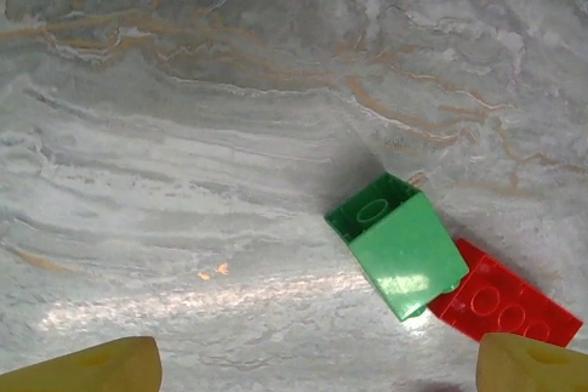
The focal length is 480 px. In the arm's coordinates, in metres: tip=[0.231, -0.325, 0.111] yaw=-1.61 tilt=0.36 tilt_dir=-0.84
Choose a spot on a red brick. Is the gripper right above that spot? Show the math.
Red brick: pixel (505, 305)
Spot straight below the gripper: (252, 228)
Error right in the image ≈ 0.098 m
Error up in the image ≈ -0.035 m
Image right, in the arm's axes = (cos(yaw), sin(yaw)) = (cos(-1.61), sin(-1.61)) = (-0.039, -0.999)
Image up, in the arm's axes = (-sin(yaw), cos(yaw)) = (0.999, -0.039)
Move = error right × image right + error up × image up = 0.098 × (-0.039, -0.999) + (-0.035) × (0.999, -0.039) = (-0.039, -0.097) m
New position = tip + move = (0.231, -0.325) + (-0.039, -0.097) = (0.192, -0.422) m
Length of the move = √((-0.039)² + (-0.097)²) = 0.105 m
Lined up (within 0.02 m)? 0.105 ≥ 0.02, so no
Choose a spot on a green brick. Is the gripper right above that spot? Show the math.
Green brick: pixel (400, 243)
Spot straight below the gripper: (252, 228)
Error right in the image ≈ 0.047 m
Error up in the image ≈ -0.001 m
Image right, in the arm's axes = (cos(yaw), sin(yaw)) = (cos(-1.61), sin(-1.61)) = (-0.039, -0.999)
Image up, in the arm's axes = (-sin(yaw), cos(yaw)) = (0.999, -0.039)
Move = error right × image right + error up × image up = 0.047 × (-0.039, -0.999) + (-0.001) × (0.999, -0.039) = (-0.003, -0.047) m
New position = tip + move = (0.231, -0.325) + (-0.003, -0.047) = (0.228, -0.372) m
Length of the move = √((-0.003)² + (-0.047)²) = 0.047 m
Lined up (within 0.02 m)? 0.047 ≥ 0.02, so no
